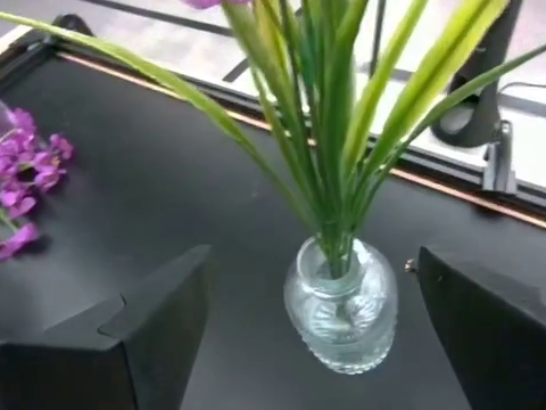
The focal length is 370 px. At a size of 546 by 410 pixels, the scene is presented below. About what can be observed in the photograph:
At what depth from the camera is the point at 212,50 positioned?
2.067m

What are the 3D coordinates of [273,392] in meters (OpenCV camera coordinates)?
(0.001, 0.134, 0.266)

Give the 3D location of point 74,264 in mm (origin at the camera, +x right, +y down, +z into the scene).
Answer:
(-199, 60, 381)

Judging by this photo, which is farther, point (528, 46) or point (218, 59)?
point (218, 59)

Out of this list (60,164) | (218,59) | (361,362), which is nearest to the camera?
(361,362)

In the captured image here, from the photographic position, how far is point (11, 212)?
432 millimetres

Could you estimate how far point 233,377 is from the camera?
279mm

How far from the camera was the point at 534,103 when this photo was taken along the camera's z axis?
1374mm

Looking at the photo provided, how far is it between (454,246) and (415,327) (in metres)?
0.075

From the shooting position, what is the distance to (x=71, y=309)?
0.351 metres

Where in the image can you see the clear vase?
(340,306)

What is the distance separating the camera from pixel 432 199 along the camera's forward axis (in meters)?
0.322

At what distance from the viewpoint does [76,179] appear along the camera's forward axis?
46.0 cm

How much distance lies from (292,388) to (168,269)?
213 mm

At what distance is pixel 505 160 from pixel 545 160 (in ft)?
3.917

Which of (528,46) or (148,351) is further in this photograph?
(528,46)

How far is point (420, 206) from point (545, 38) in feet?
5.938

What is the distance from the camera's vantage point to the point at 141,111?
51.2cm
